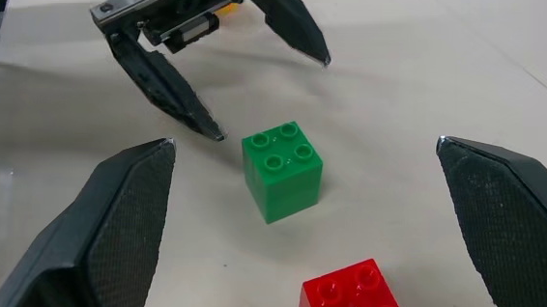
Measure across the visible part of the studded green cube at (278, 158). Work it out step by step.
True span ≈ 4.4 cm
Edge pixels: (267, 131), (299, 209)
Span in pixels = √((299 − 267)² + (209 − 131)²) = 84 px
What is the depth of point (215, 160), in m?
0.222
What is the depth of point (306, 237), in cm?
19.0
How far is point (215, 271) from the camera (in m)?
0.179
